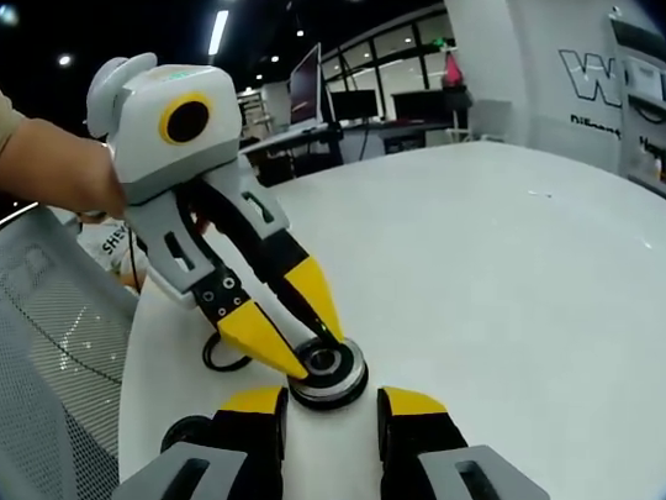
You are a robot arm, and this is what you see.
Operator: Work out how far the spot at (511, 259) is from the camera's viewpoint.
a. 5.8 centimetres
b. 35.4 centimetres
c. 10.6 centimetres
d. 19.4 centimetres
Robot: d. 19.4 centimetres
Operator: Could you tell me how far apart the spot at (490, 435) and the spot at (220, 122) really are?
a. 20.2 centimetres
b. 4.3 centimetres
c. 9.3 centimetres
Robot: a. 20.2 centimetres
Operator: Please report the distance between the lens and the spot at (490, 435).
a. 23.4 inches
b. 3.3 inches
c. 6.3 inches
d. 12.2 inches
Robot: b. 3.3 inches
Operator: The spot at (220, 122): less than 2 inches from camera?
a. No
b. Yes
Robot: a. No
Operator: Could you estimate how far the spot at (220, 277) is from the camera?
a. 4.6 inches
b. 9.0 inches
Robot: a. 4.6 inches
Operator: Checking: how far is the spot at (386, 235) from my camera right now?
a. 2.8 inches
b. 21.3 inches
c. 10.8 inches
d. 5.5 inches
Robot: c. 10.8 inches
